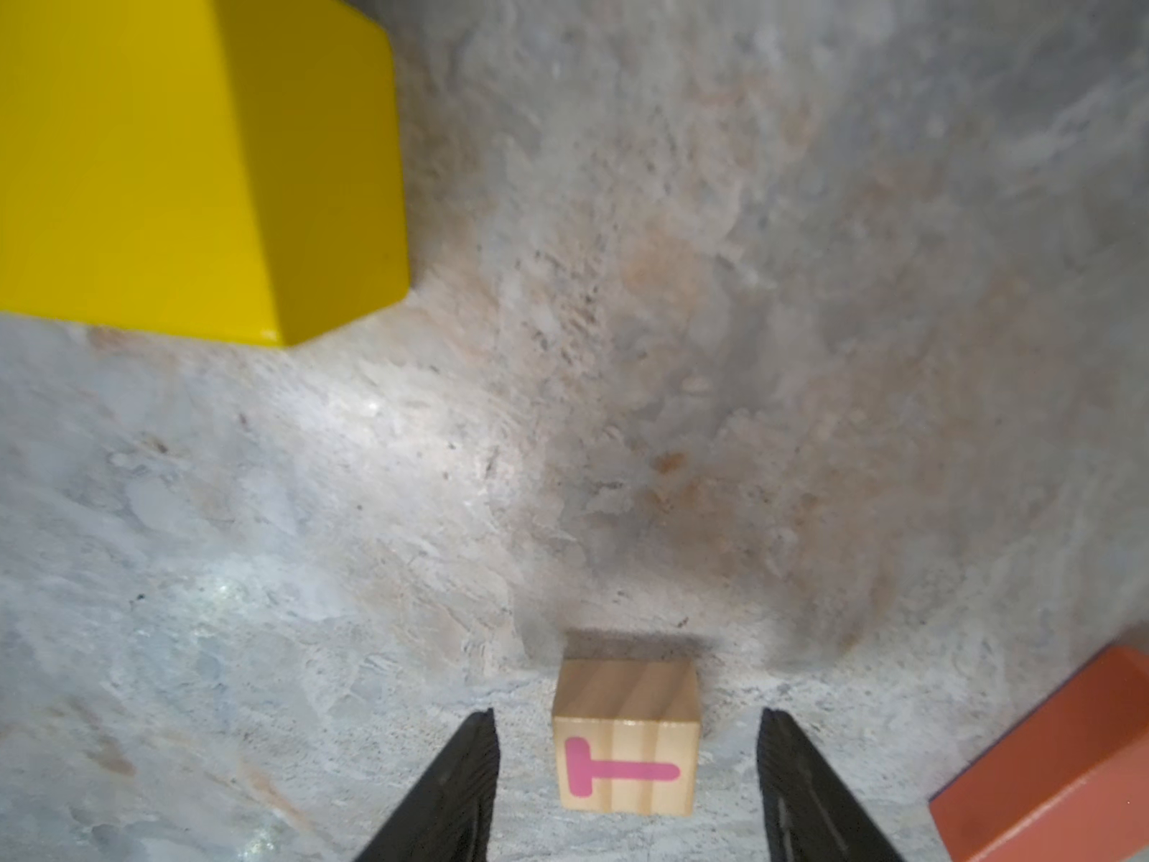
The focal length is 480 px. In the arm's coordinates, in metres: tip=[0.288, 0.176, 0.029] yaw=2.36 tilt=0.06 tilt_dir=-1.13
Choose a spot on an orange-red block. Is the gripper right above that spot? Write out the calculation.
Orange-red block: at (1110, 753)
Spot straight below the gripper: (619, 731)
Offset right in the image ≈ 0.095 m
Offset up in the image ≈ -0.001 m
Image right, in the arm's axes = (cos(yaw), sin(yaw)) = (cos(2.36), sin(2.36)) = (-0.710, 0.704)
Image up, in the arm's axes = (-sin(yaw), cos(yaw)) = (-0.704, -0.710)
Move = offset right × image right + offset up × image up = 0.095 × (-0.710, 0.704) + (-0.001) × (-0.704, -0.710) = (-0.067, 0.068) m
New position = tip + move = (0.288, 0.176) + (-0.067, 0.068) = (0.221, 0.244) m
Distance to move = √((-0.067)² + 0.068²) = 0.095 m
Lined up (within 0.02 m)? 0.095 ≥ 0.02, so no
